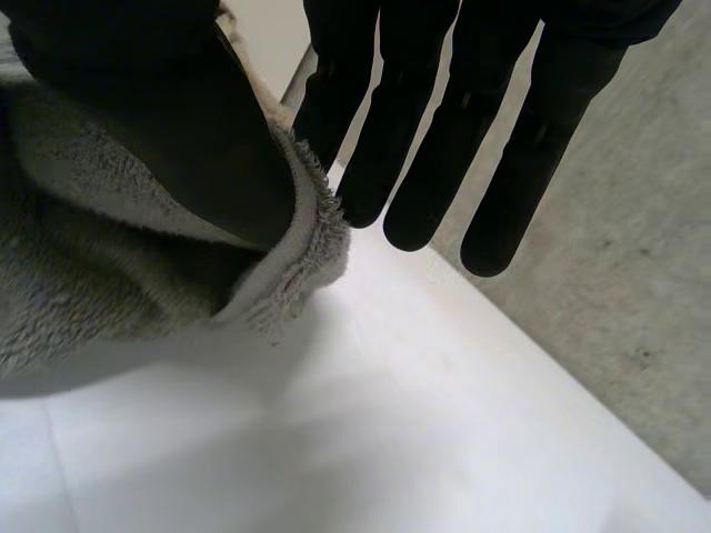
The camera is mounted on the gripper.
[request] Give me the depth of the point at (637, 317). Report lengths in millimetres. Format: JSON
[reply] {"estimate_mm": 505}
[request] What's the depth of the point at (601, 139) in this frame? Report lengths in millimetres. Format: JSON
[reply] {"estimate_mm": 540}
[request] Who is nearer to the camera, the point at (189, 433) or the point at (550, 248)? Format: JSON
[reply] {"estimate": "point at (189, 433)"}
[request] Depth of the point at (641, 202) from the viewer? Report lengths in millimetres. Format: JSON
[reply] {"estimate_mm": 509}
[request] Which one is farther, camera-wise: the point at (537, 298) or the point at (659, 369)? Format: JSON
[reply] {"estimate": "point at (537, 298)"}
